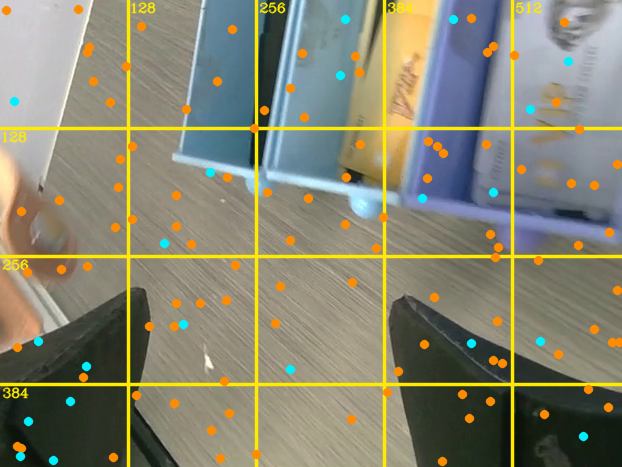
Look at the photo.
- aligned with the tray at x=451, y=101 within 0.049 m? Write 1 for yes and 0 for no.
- 0
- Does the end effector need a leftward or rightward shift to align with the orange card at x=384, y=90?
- Looks like right.
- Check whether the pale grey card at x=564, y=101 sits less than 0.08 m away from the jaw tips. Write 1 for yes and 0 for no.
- 0
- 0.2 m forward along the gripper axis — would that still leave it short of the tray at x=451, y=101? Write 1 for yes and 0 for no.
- 0
